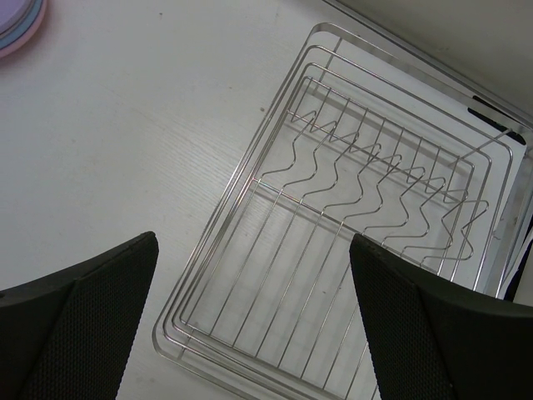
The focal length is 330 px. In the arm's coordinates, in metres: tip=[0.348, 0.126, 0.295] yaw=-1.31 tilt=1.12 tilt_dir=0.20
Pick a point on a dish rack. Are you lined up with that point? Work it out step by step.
Dish rack: at (352, 153)
Where the gripper would land, going straight down: (234, 266)
Error right in the image ≈ 0.162 m
Error up in the image ≈ 0.161 m
Image right, in the arm's axes = (cos(yaw), sin(yaw)) = (cos(-1.31), sin(-1.31)) = (0.258, -0.966)
Image up, in the arm's axes = (-sin(yaw), cos(yaw)) = (0.966, 0.258)
Move = error right × image right + error up × image up = 0.162 × (0.258, -0.966) + 0.161 × (0.966, 0.258) = (0.197, -0.115) m
Goal = tip + move = (0.348, 0.126) + (0.197, -0.115) = (0.545, 0.011) m
Distance to move = √(0.197² + (-0.115)²) = 0.228 m
Lined up (within 0.02 m)? 0.228 ≥ 0.02, so no
